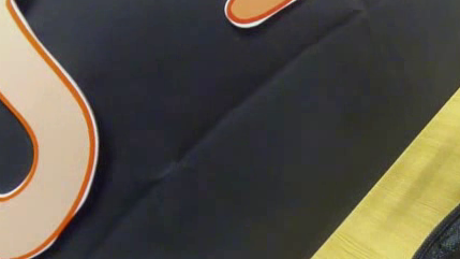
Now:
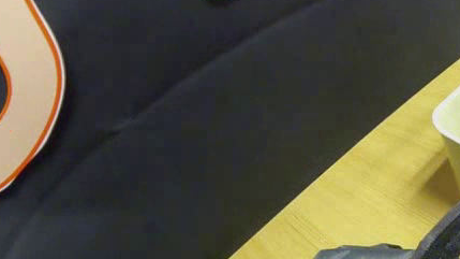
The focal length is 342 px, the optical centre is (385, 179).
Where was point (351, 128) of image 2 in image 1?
[392, 145]
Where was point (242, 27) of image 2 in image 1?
[277, 55]
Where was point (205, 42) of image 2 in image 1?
[240, 75]
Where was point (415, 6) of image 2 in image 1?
[437, 16]
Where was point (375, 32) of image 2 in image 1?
[404, 46]
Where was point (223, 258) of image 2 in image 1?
out of view
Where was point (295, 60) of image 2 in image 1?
[332, 84]
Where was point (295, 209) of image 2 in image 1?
[347, 231]
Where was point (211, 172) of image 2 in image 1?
[262, 206]
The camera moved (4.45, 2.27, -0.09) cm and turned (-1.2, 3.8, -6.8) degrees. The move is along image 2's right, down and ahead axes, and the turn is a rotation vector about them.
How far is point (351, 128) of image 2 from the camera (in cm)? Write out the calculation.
Same point in image 1: (392, 145)
Lens distortion: too large to triangulate
Depth by eye ≈ 64.5 cm
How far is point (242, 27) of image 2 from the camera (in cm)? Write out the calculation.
Same point in image 1: (277, 55)
Lens distortion: too large to triangulate
Depth by eye ≈ 36.6 cm
